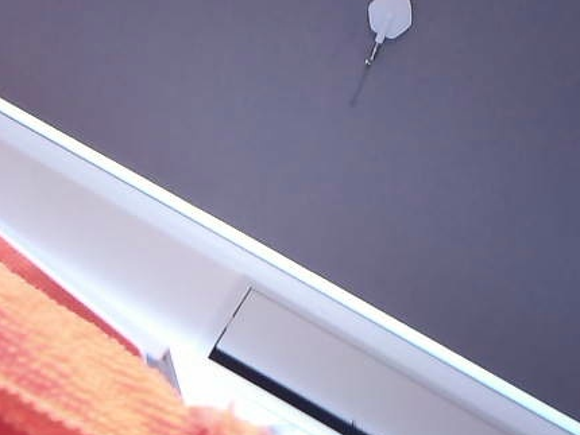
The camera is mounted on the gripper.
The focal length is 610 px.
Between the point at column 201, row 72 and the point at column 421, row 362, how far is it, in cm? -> 31.6 centimetres
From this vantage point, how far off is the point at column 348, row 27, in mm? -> 436 millimetres
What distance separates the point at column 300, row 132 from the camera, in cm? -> 48.7 centimetres
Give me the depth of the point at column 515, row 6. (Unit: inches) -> 15.6 inches
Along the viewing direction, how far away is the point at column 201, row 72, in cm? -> 48.8 centimetres
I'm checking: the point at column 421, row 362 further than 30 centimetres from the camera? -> yes
